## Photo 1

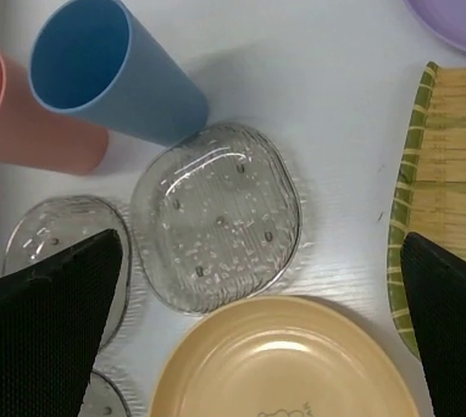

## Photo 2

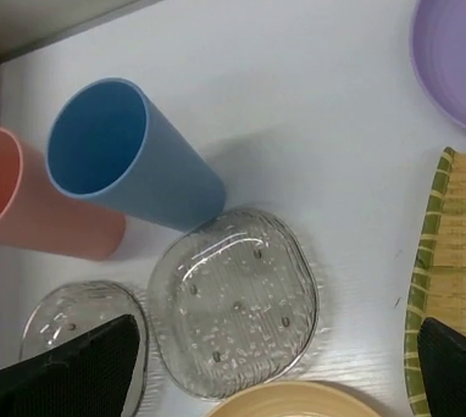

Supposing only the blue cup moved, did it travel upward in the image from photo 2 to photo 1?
yes
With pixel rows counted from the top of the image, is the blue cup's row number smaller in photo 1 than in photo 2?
yes
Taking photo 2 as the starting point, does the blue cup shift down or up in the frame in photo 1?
up
